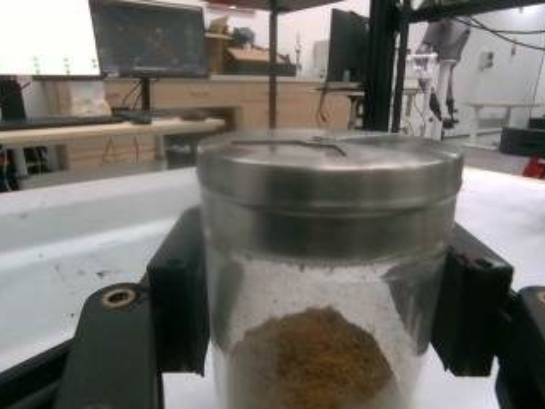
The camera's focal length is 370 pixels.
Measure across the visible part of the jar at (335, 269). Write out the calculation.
True size: about 4.7 cm
Edge pixels: (206, 269), (443, 269)
Size in the image = 443 - 206 = 237 px
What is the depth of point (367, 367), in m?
0.068
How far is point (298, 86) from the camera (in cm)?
317.8
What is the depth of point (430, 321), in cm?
7.7
